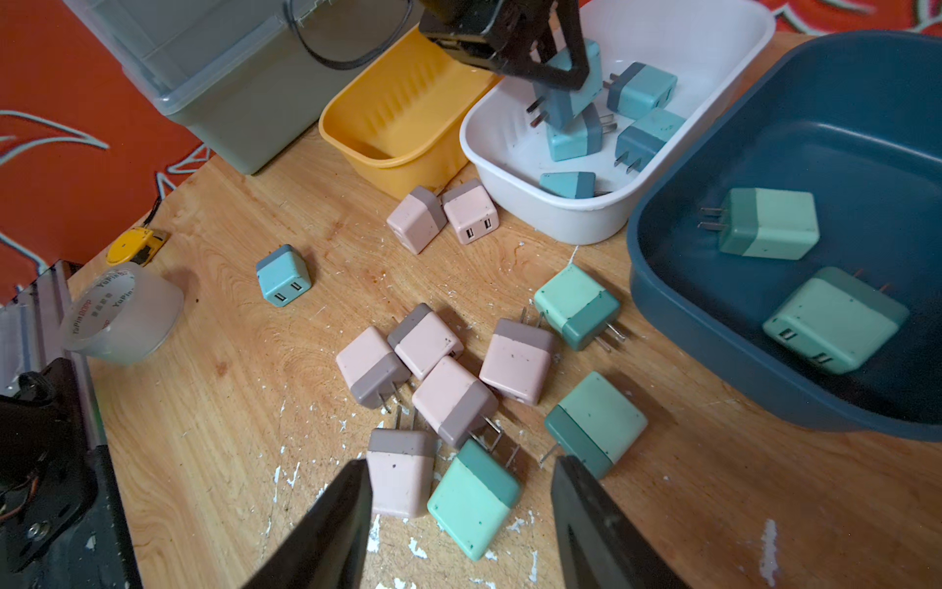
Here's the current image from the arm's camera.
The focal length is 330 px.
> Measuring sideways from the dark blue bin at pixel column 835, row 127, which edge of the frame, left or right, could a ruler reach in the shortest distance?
Right.
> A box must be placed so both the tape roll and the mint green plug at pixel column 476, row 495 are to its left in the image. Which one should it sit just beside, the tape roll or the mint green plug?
The mint green plug.
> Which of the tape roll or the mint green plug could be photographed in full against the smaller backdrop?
The mint green plug.
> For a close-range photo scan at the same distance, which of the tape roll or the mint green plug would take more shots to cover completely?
The tape roll.
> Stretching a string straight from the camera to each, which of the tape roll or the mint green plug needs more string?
The tape roll.
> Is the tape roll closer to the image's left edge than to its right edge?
Yes.
